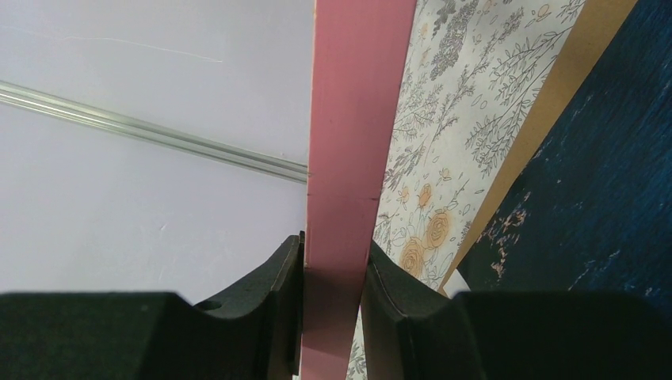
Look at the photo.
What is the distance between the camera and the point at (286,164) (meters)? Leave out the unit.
0.780
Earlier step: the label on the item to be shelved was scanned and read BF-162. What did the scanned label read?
BF-162
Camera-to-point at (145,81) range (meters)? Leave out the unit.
0.615
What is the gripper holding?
A long, flat pink object, like a book spine
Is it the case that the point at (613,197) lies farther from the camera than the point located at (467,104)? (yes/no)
no
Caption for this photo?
A dark gripper closes on a long pink object beside a floral-patterned surface.
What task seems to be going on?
Picking up or placing a book-like item
